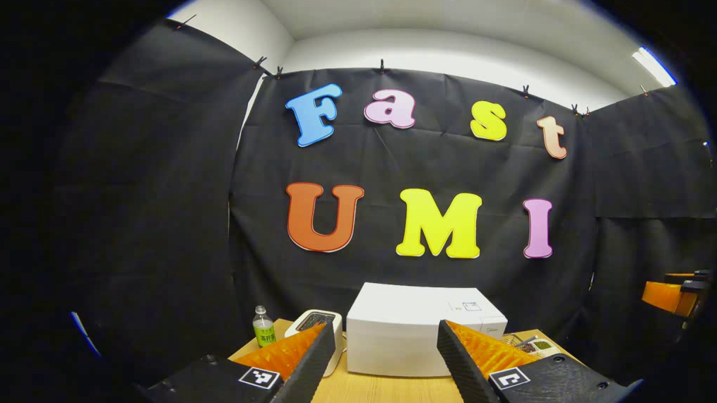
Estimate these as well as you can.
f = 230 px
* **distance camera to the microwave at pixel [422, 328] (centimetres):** 40
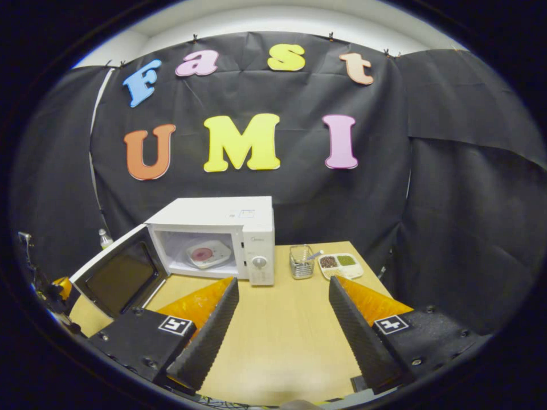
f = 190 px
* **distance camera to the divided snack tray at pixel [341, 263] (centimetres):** 63
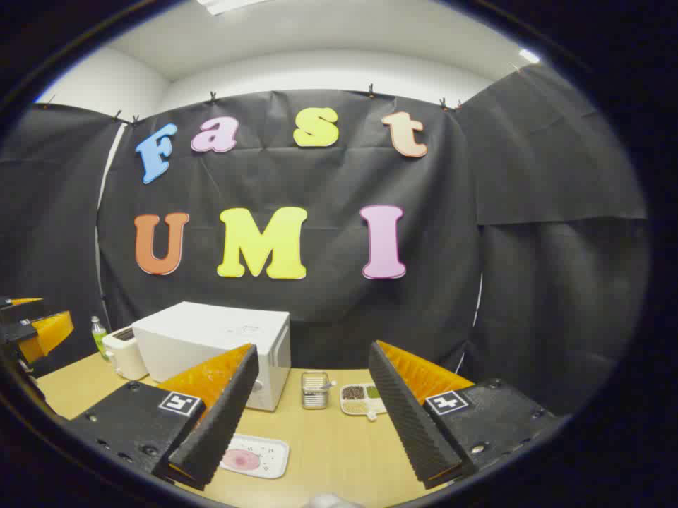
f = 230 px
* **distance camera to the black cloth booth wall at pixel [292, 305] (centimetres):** 83
